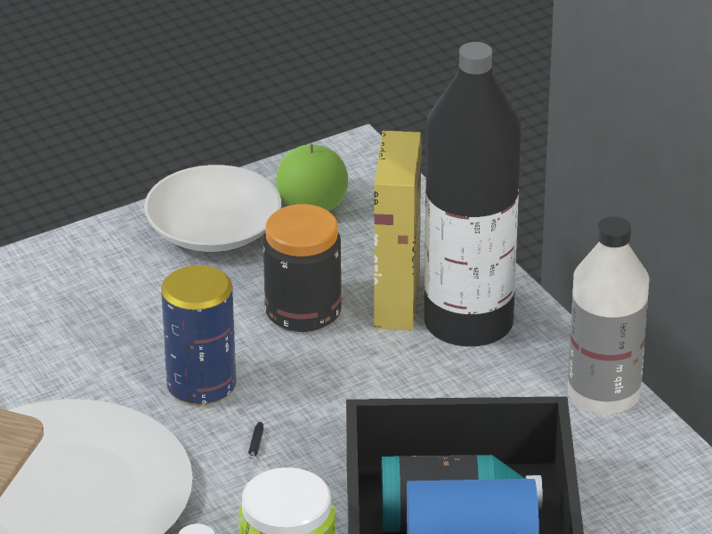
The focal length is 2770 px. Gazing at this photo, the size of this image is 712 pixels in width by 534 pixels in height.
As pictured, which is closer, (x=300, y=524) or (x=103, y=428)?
(x=300, y=524)

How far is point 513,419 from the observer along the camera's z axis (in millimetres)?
2508

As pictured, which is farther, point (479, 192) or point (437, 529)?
point (479, 192)

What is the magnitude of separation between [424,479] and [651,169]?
679mm

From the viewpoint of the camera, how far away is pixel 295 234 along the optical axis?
2648mm

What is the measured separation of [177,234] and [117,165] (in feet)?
4.582

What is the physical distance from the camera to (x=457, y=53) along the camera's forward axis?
4449 millimetres

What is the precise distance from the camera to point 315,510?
2.341 m

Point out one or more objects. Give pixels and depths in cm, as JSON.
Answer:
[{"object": "can", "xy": [198, 335], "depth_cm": 255.8}, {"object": "bottle", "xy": [608, 323], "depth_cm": 253.6}]

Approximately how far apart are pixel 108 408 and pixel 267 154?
1667 millimetres

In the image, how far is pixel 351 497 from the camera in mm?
2396

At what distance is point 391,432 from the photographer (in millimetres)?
2515

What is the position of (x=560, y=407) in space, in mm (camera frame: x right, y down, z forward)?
(184, 126, 2493)

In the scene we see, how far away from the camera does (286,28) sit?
4.513m

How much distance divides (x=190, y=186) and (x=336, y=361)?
30.9 centimetres

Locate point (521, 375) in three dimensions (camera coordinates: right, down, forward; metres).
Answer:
(0.159, 0.103, 2.647)

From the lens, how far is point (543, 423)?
2.512 meters

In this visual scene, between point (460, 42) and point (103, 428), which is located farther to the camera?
point (460, 42)
